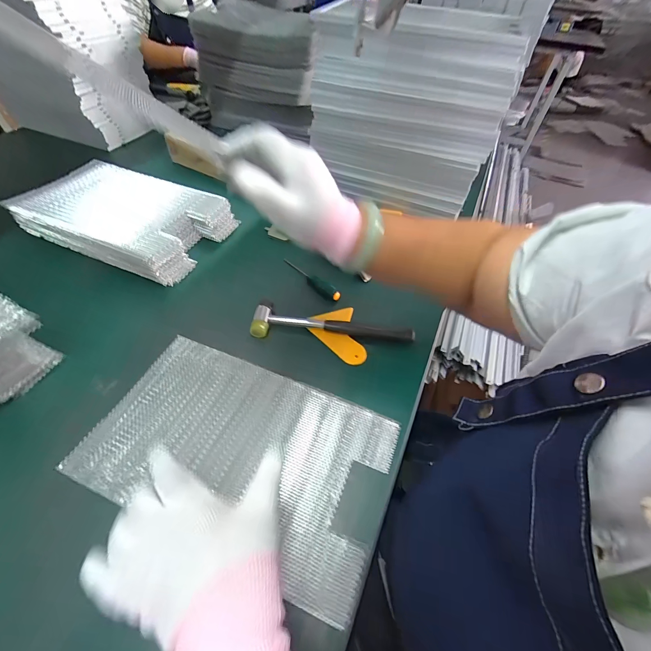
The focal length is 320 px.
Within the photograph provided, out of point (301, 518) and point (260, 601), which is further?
point (301, 518)

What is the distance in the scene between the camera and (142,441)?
357 mm

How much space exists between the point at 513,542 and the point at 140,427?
37.6 cm

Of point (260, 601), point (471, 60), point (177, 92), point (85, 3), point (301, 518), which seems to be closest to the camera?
point (260, 601)

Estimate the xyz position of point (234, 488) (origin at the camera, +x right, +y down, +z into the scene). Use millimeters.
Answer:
(-94, 169, 328)

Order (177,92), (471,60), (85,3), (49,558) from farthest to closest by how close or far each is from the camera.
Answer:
(177,92) → (85,3) → (471,60) → (49,558)

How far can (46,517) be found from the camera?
0.402 metres

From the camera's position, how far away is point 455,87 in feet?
1.636

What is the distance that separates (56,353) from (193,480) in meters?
0.329

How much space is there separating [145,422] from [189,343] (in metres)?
0.118

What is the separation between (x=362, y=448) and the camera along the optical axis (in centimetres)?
37.2

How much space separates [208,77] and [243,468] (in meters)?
1.006

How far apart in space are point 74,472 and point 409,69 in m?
0.711

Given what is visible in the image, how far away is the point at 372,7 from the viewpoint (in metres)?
0.347

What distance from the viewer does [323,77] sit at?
0.560 meters

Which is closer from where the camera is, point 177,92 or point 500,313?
point 500,313

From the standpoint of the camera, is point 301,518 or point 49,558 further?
point 49,558

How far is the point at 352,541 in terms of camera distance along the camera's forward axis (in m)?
0.312

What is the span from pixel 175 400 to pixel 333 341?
8.69 inches

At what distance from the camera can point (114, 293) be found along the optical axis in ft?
1.723

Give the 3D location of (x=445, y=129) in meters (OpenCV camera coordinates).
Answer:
(0.205, -0.335, 0.539)

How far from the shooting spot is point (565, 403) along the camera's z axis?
0.198 meters

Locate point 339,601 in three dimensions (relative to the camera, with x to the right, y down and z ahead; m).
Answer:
(0.012, 0.250, 0.286)
